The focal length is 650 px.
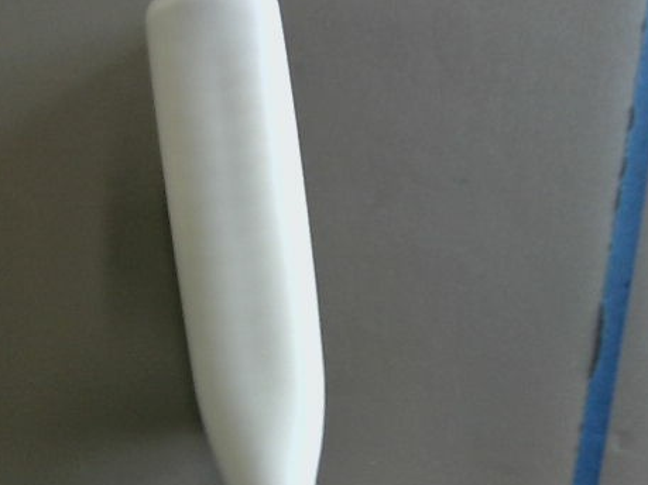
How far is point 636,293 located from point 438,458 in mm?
97

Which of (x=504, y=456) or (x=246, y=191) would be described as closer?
(x=246, y=191)

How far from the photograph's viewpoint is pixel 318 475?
0.25 metres

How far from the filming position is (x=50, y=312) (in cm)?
24.4

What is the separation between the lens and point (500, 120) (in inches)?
9.64

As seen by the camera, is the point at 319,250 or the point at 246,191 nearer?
the point at 246,191

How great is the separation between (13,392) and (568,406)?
0.21m

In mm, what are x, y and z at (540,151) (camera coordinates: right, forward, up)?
(79, 246, 34)

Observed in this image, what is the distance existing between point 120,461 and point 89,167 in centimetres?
11.4

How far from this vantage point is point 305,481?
20.6 centimetres

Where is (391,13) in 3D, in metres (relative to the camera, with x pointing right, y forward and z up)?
(0.025, 0.240, 0.084)

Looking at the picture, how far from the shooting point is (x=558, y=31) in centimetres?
24.3

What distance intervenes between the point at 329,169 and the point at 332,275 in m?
0.04

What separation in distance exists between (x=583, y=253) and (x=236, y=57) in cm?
14.8

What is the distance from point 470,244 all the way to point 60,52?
0.553 ft

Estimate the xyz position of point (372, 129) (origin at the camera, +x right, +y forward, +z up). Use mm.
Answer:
(18, 243, 42)

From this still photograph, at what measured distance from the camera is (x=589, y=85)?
0.804 feet

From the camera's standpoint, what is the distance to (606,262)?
0.25 m

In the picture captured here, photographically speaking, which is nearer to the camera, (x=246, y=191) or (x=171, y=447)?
(x=246, y=191)

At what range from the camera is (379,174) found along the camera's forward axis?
0.24 metres

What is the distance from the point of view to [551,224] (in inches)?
9.78
